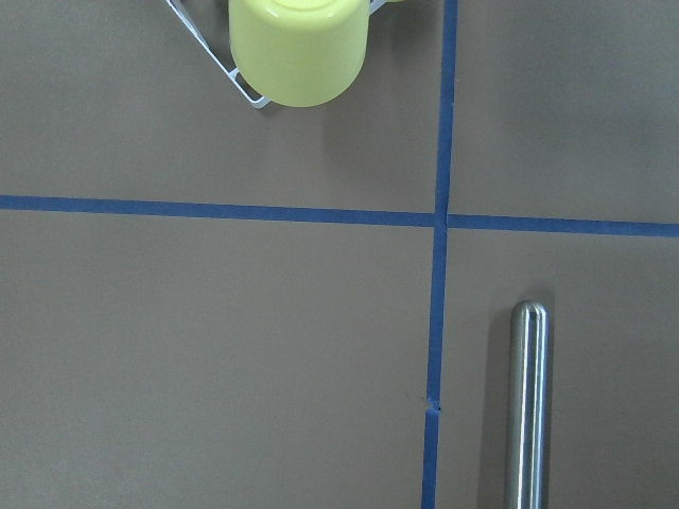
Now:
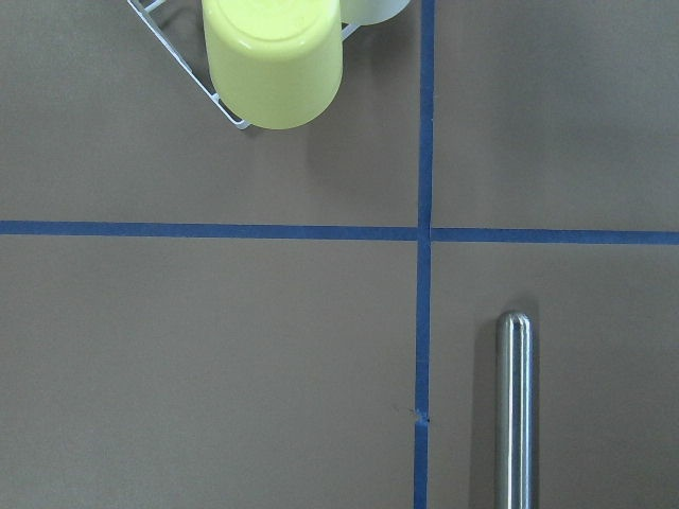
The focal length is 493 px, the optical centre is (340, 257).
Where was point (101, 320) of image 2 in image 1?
[111, 299]
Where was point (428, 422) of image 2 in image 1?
[439, 410]
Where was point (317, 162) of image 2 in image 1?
[334, 144]
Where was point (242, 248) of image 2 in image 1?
[255, 230]
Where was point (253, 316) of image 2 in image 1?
[264, 299]
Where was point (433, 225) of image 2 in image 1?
[450, 211]
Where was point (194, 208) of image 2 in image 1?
[208, 188]
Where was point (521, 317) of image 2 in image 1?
[537, 307]
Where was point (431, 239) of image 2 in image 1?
[448, 225]
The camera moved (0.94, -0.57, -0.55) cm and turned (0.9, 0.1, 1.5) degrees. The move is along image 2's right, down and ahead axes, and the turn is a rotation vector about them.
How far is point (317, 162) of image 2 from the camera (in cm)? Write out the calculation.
In image 1: (334, 144)
Lens distortion: small
Without the rotation = (334, 144) rotated by (-0.9, -0.1, -1.5) degrees = (330, 152)
Shift in x = 330 − 317 = 13 px
Pixels from centre = 330 − 340 = -10 px
Depth = (focal length × move right − pixels from centre × move ahead) / shift = (493 × 0.94 − (-10) × (-0.55)) / 13 = (463.42 − 5.5) / 13 = 457.92 / 13 = 35.2 cm
